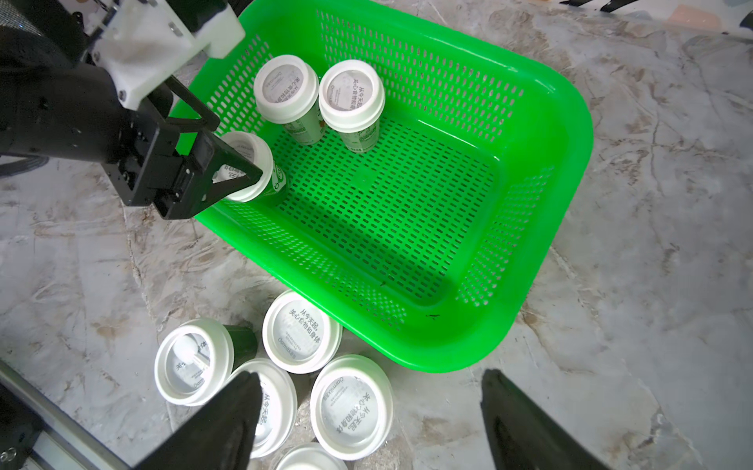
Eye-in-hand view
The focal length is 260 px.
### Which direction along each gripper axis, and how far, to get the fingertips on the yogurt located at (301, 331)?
66 millimetres left / 96 millimetres down / 117 millimetres forward

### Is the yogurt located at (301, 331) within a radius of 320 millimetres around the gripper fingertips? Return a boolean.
True

